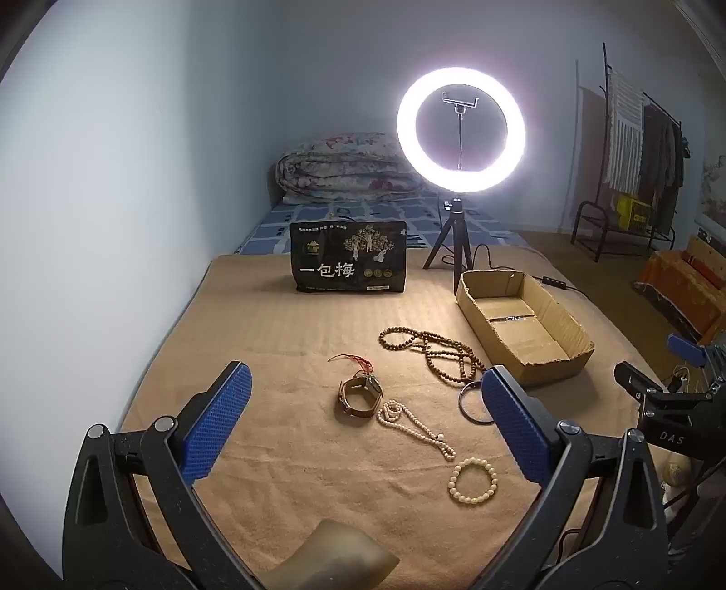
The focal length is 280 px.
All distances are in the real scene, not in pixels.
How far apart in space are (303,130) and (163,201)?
1.303 metres

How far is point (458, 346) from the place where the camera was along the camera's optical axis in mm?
440

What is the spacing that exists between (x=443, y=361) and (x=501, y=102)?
0.500 m

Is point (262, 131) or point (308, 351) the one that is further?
point (262, 131)

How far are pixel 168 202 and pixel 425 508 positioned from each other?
68.1 centimetres

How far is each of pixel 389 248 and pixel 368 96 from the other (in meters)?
1.356

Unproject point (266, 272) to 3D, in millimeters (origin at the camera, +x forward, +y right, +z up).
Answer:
(664, -243, 36)

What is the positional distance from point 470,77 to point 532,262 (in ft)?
1.816

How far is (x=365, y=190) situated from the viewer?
1.280 metres

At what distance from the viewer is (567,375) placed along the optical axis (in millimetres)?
344

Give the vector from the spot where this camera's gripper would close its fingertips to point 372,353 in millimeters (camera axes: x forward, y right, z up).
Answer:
(306, 14, -72)

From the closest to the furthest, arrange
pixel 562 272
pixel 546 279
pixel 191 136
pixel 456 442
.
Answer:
pixel 456 442, pixel 191 136, pixel 546 279, pixel 562 272

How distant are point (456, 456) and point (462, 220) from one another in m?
0.463

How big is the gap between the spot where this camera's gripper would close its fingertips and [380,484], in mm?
224

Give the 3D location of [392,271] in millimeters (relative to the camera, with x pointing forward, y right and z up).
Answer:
(570, 57, 31)

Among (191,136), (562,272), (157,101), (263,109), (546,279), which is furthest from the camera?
(562,272)

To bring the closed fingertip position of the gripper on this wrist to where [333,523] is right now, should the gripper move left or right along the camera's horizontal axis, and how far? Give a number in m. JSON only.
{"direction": "left", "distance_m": 0.032}

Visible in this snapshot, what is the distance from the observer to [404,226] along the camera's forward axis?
1.781ft

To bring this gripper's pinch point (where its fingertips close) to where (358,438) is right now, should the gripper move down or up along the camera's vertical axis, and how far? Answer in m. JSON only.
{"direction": "down", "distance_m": 0.152}

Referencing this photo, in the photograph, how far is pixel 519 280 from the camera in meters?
0.545

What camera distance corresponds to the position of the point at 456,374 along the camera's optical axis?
15.43 inches

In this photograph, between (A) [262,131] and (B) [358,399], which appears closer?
(B) [358,399]

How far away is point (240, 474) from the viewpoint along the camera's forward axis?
25.2 cm

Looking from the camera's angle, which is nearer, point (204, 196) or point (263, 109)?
point (204, 196)

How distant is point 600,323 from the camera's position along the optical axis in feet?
1.530

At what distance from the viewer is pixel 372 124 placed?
1.497 metres

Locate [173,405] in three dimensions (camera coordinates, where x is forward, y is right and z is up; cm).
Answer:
(31.9, -28.5, -17.7)
